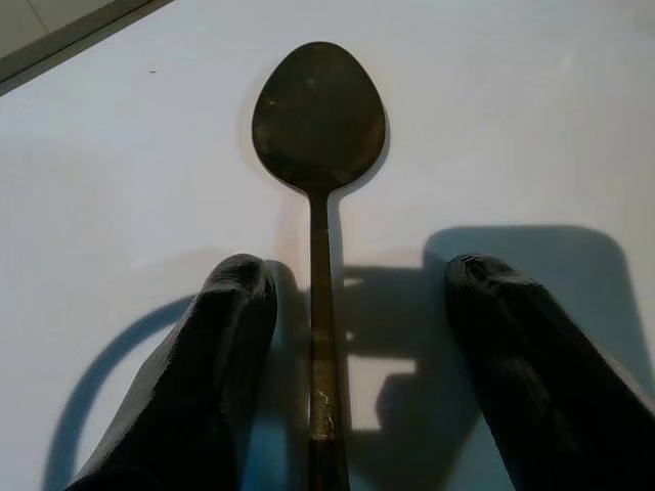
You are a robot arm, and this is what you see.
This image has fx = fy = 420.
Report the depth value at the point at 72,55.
14.8 centimetres
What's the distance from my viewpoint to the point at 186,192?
11.6 centimetres
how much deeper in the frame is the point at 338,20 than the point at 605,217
4.2 centimetres
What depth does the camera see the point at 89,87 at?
13.8 centimetres
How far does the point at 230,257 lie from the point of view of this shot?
10.6 centimetres
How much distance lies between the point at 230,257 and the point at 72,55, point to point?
10.6 centimetres
